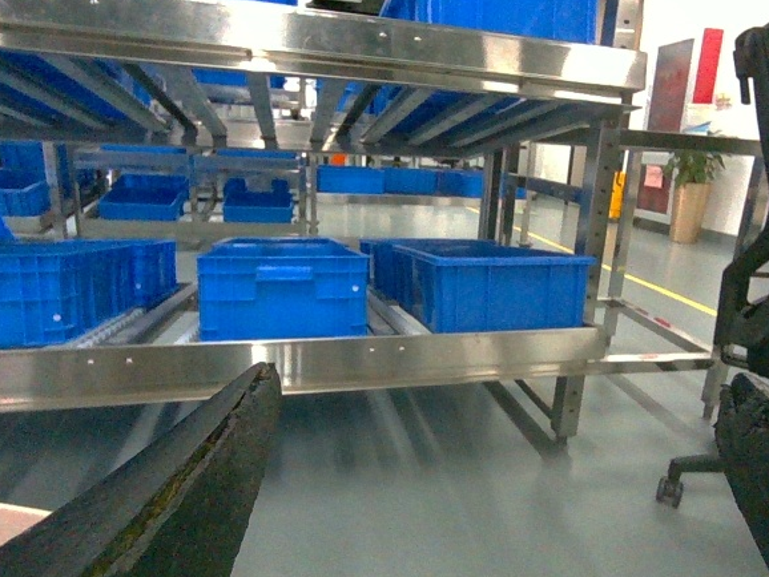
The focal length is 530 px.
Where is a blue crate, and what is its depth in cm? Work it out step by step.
Pixel: (293, 286)
Opposite edges: (200, 291), (365, 286)
Size in the image = sqrt((365 - 200)**2 + (291 - 286)**2) = 165 px
Actual size ~ 30.2 cm
Distance from the camera = focal length * actual size / size in the image = 530 * 30.2 / 165 = 97.0 cm
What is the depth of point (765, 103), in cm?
94.3
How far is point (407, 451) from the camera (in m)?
1.28
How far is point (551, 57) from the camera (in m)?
0.94
